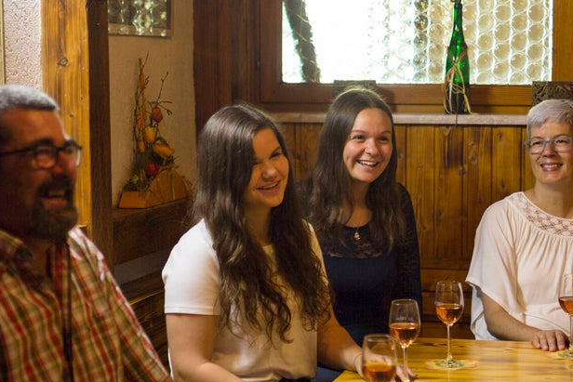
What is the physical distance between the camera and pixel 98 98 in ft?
12.4

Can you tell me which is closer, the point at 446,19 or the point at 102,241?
the point at 102,241

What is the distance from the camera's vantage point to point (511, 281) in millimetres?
3798

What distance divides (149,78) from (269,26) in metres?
0.66

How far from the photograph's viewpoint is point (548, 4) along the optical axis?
4.71 metres

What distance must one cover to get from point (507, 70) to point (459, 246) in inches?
31.7

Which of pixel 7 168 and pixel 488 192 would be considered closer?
pixel 7 168

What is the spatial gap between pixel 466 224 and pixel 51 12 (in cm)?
188

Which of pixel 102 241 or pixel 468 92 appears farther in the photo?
pixel 468 92

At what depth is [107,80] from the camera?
3.87 meters

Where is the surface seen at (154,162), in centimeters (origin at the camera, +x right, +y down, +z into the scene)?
(-53, -11, 467)

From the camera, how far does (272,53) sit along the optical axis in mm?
5081

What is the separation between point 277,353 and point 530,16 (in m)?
2.37

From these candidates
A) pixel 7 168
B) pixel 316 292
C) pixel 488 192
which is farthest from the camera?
pixel 488 192

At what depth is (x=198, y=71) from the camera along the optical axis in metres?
5.09

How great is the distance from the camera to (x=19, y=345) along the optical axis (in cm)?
205

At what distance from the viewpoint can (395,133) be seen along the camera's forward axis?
15.2 feet

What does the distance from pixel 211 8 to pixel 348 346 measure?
2372mm

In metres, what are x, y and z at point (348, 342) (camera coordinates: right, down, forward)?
(0.17, 0.43, 3.11)

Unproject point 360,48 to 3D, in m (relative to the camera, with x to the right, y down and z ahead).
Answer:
(0.33, -0.63, 5.00)

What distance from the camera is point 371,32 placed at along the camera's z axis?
4.97 meters

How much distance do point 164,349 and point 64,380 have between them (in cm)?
249

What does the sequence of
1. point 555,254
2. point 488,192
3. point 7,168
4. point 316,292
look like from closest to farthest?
point 7,168
point 316,292
point 555,254
point 488,192
